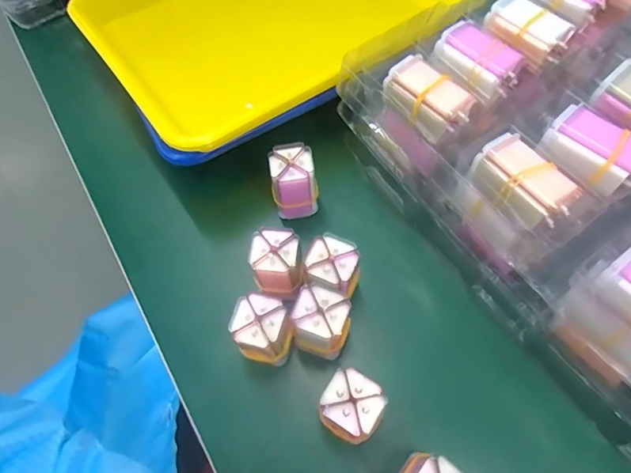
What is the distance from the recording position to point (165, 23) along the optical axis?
499 millimetres

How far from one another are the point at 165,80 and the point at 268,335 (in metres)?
0.450

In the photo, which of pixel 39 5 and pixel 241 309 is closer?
pixel 241 309

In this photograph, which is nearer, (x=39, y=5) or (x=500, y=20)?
(x=500, y=20)

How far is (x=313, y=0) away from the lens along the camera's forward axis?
0.605 m

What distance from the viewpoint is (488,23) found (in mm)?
340

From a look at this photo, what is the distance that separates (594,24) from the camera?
0.362 m

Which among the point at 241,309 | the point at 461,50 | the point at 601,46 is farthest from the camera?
the point at 601,46

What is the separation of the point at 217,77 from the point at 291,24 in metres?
0.129

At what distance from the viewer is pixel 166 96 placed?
62.9cm

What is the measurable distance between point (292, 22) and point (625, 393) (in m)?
0.570

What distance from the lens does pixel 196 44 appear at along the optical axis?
1.851ft

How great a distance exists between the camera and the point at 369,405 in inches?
10.28

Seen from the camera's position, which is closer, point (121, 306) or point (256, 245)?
point (256, 245)

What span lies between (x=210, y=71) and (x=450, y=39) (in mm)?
396

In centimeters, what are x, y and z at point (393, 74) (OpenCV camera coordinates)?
(5.4, -11.2, 30.9)

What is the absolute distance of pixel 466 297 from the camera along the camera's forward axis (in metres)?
0.359

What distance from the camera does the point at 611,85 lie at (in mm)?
298

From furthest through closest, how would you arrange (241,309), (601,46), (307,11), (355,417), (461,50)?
1. (307,11)
2. (601,46)
3. (461,50)
4. (241,309)
5. (355,417)

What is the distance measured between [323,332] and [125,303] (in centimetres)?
36.4

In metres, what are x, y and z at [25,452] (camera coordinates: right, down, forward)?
(-0.176, 0.131, 0.270)

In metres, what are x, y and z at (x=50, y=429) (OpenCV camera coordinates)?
(-0.170, 0.124, 0.285)

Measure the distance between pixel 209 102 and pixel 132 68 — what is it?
0.140 metres
